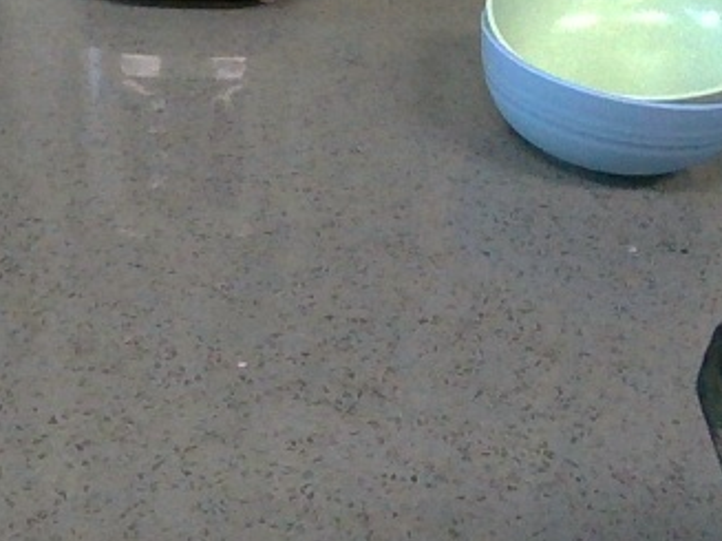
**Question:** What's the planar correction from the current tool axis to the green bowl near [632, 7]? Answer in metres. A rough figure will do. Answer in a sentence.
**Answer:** The in-plane displacement from the gripper axis to the green bowl near [632, 7] amounts to 0.19 m right and 0.09 m down.

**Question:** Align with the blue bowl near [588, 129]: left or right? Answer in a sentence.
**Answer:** The side of the gripper that the blue bowl near [588, 129] is on is the right.

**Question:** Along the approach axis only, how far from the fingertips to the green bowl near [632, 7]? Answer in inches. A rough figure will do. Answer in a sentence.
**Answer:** The gripper's remaining advance to be level with the green bowl near [632, 7] is 14 in.

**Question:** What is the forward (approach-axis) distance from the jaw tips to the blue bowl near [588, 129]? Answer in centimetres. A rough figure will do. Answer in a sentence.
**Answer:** In the pointing direction, the distance still to close between the jaws and the blue bowl near [588, 129] is 25 cm.

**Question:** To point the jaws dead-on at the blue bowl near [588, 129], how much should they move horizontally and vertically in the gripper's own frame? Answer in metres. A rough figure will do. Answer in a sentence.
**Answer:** Aligning the claw with the blue bowl near [588, 129] in the gripper's frame takes 0.14 m right and 0.10 m down.

